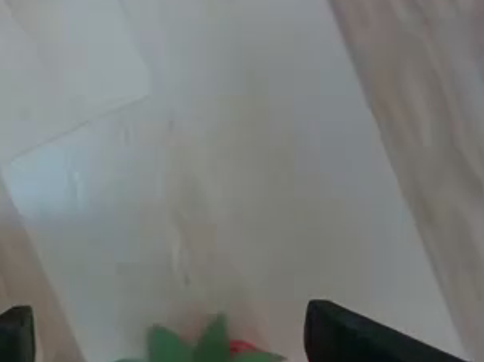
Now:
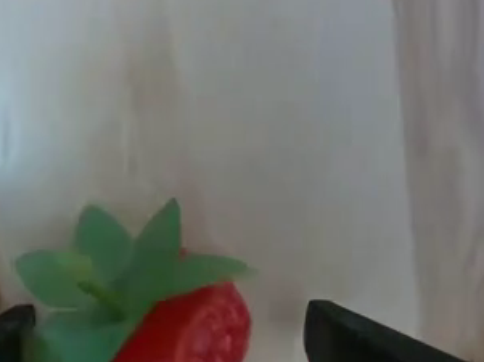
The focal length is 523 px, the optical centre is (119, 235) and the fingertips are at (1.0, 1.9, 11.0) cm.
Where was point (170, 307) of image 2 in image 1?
out of view
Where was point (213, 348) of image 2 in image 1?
out of view
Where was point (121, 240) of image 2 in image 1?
[182, 352]
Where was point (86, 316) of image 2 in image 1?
out of view
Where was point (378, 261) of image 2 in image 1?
[414, 319]
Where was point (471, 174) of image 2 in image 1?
[481, 230]
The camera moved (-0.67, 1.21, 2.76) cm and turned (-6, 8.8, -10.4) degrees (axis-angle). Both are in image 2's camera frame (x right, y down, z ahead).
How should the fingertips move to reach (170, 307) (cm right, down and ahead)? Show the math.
Same point in image 1: out of view, so can't triangulate
Depth by eye ≈ 10.4 cm
Right of the camera = (x - centre x) * depth / focal length = (170 - 119) * 10.4 / 523 = 1.0 cm
Down from the camera = (y - centre y) * depth / focal length = (307 - 235) * 10.4 / 523 = 1.4 cm
Offset = (right, down, depth) - fingertips = (1.0, 1.4, 10.4) - (1.0, 1.9, 11.0) = (0.0, -0.5, -0.6) cm
Between the fingers? yes
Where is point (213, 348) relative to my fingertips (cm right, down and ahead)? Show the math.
Same point in image 1: out of view, so can't triangulate
Depth by eye ≈ 10.2 cm
Right of the camera = (x - centre x) * depth / focal length = (213 - 119) * 10.2 / 523 = 1.8 cm
Down from the camera = (y - centre y) * depth / focal length = (348 - 235) * 10.2 / 523 = 2.2 cm
Offset = (right, down, depth) - fingertips = (1.8, 2.2, 10.2) - (1.0, 1.9, 11.0) = (0.8, 0.3, -0.8) cm
Between the fingers? yes
